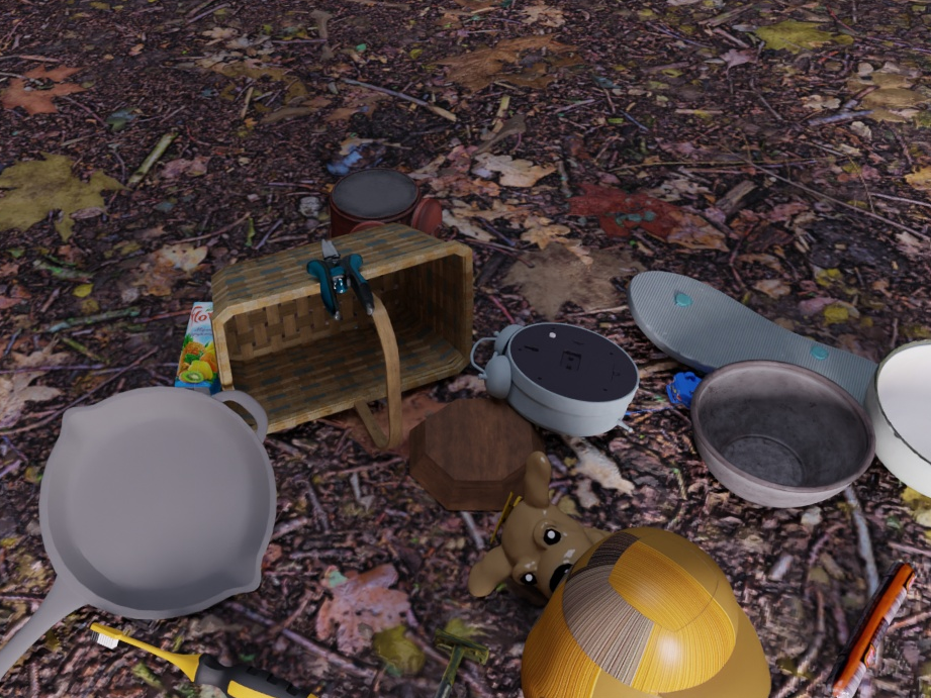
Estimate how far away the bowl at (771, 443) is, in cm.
80.0
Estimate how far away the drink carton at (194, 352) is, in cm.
94.4
